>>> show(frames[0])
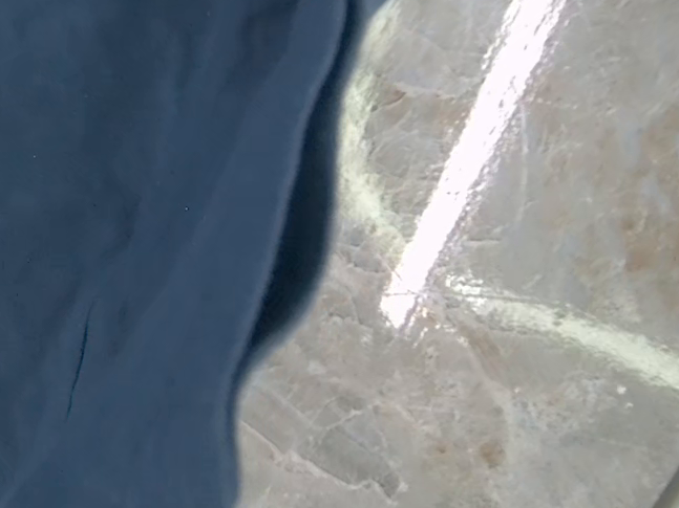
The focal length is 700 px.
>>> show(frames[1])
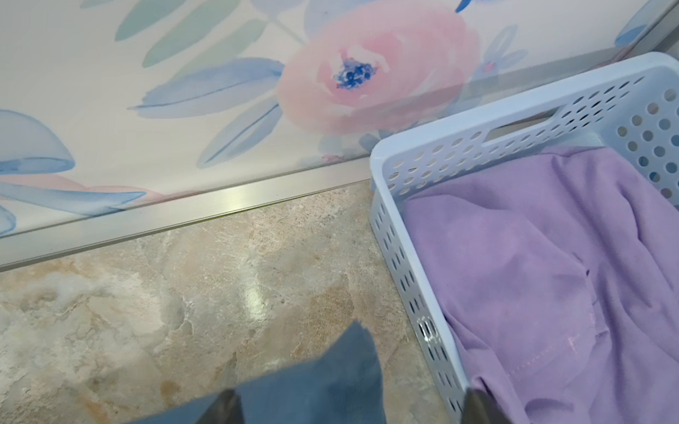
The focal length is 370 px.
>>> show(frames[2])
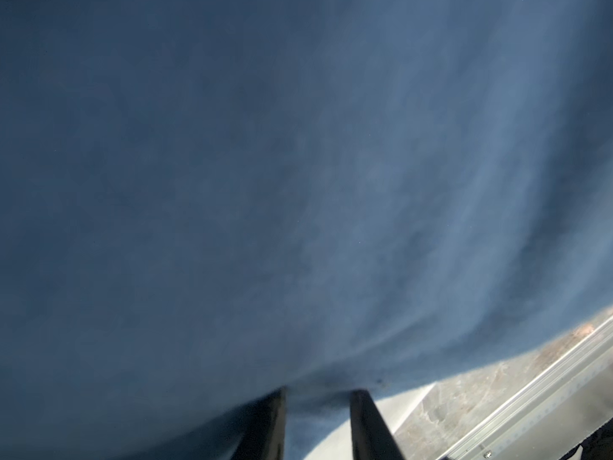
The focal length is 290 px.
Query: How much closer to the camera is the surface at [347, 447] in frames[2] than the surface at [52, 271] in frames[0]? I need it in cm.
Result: 7.1 cm
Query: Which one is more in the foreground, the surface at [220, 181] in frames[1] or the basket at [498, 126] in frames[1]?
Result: the basket at [498, 126] in frames[1]
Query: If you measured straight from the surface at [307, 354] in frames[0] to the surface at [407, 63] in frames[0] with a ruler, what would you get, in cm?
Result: about 8.8 cm
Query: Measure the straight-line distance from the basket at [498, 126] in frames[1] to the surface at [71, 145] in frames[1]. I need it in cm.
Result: about 27.4 cm
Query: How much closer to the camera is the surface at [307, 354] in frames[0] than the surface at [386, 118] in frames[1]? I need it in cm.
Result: 5.6 cm
